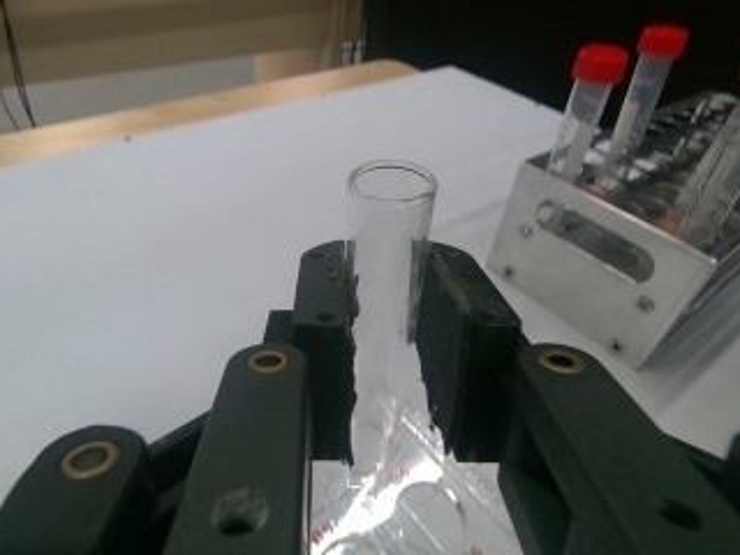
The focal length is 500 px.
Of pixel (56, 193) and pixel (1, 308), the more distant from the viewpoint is pixel (56, 193).
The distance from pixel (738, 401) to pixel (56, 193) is 42 centimeters.
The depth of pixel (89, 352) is 23 centimeters.
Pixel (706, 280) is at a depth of 23 centimeters.
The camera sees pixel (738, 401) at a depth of 26 centimeters.
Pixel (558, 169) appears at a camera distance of 27 centimeters.
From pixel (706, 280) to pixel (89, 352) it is 29 centimeters.
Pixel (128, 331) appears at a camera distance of 25 centimeters.
